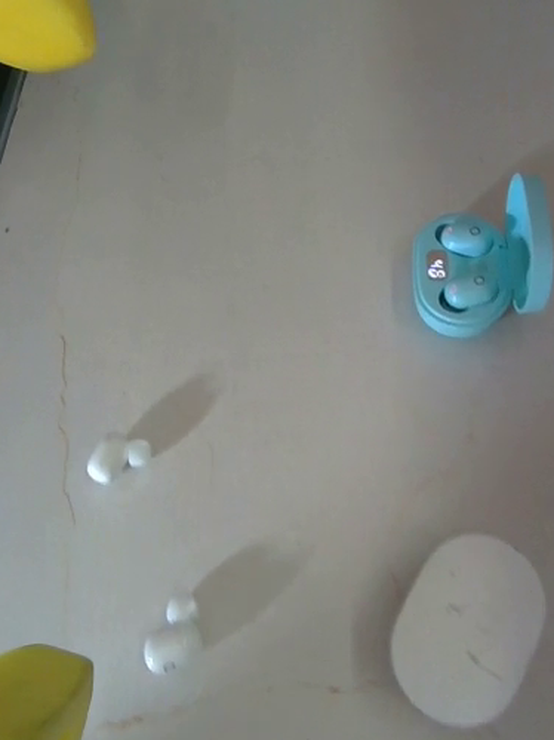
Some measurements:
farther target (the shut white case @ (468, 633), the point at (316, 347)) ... the point at (316, 347)
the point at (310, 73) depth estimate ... 34.4 cm
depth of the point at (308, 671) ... 21.1 cm
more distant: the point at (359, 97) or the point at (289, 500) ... the point at (359, 97)
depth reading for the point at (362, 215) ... 29.3 cm
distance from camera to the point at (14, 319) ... 29.9 cm
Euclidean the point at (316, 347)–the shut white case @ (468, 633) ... 13.0 cm
